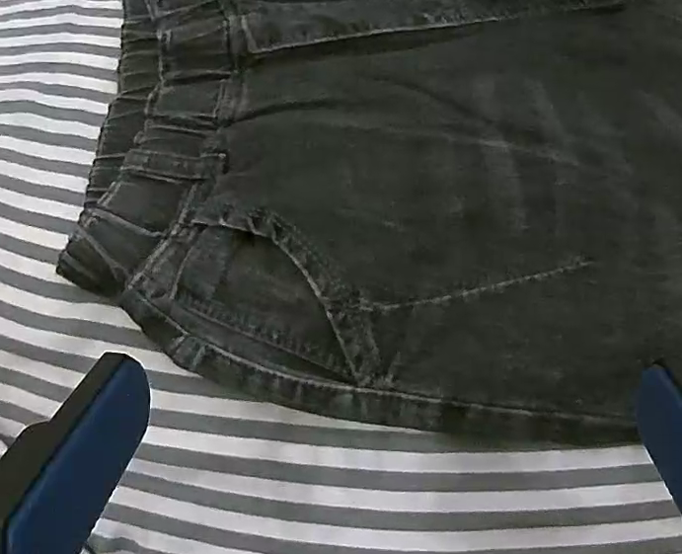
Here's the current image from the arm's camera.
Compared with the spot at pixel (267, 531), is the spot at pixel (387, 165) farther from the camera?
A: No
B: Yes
B
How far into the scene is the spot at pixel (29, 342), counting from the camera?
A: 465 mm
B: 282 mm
B
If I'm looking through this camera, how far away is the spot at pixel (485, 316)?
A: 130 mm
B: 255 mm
B
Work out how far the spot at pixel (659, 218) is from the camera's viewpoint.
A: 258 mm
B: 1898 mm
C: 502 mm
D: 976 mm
A
